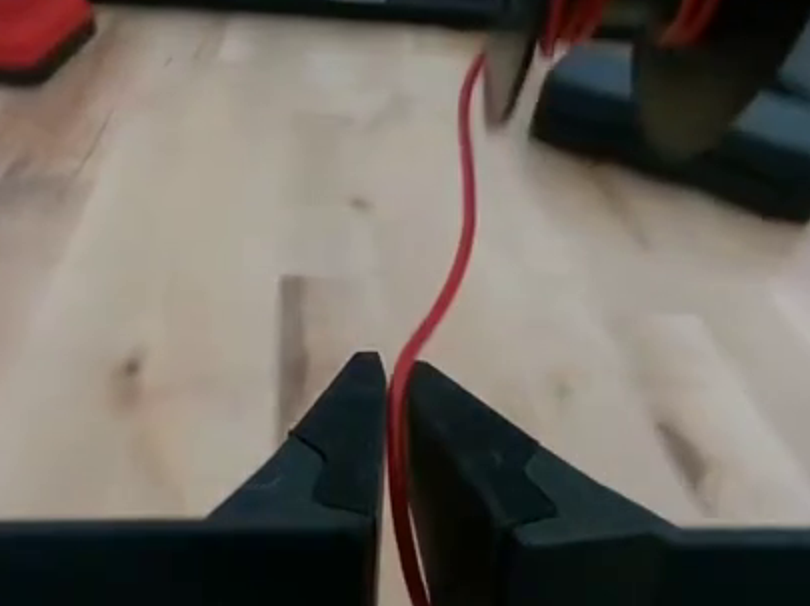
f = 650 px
<question>Which way, and how far, should the hand shift sideways to be centered on the dark block near <773, 171>, in meters? Leave out the unit. Positive means right.</question>
<answer>+0.215</answer>
<question>How much further along its pointing direction must the tool tip go to reach the level of the dark block near <773, 171>, in meters? Leave out the unit.</question>
<answer>0.233</answer>
